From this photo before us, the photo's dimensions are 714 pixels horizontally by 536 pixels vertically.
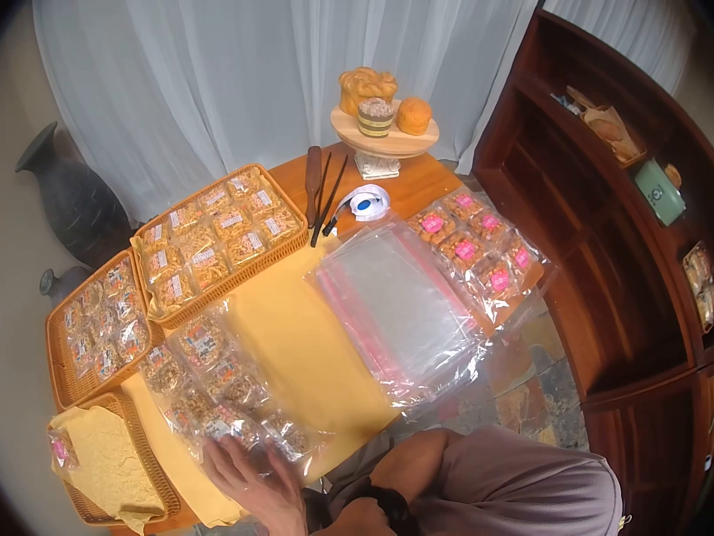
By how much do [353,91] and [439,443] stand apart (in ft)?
1.961

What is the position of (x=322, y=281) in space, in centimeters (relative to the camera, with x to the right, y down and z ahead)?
(-6.0, 2.3, 47.4)

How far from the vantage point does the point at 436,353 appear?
42.7cm

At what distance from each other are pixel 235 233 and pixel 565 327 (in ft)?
5.364

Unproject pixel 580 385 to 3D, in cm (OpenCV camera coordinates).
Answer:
(115.5, 62.4, 97.0)

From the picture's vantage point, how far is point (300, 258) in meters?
0.489

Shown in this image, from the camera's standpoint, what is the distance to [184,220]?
18.89 inches

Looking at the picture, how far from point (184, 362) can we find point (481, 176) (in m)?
2.015

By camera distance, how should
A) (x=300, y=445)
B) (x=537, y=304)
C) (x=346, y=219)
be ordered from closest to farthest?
(x=300, y=445) < (x=346, y=219) < (x=537, y=304)

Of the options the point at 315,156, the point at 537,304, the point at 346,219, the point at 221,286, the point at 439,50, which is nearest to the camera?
the point at 221,286

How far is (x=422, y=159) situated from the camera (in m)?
0.690

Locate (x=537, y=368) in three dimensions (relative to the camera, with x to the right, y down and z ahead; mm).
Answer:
(910, 516, 1098)

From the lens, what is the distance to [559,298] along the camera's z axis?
1293mm

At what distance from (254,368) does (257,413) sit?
76mm

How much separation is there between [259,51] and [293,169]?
781 millimetres

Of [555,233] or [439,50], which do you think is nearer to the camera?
[439,50]

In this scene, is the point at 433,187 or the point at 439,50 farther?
the point at 439,50

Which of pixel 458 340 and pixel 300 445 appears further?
pixel 458 340

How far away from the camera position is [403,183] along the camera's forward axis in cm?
62.0

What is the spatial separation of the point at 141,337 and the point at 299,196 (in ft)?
1.427

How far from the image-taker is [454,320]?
446 mm

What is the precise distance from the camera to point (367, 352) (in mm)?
423

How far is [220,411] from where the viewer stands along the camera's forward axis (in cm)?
30.2
